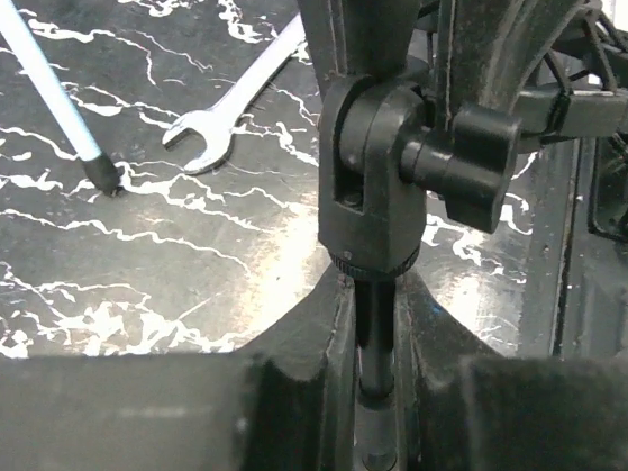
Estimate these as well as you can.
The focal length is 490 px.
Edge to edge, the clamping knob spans 2 centimeters.
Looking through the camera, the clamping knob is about 8 centimeters away.
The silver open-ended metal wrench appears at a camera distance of 37 centimeters.
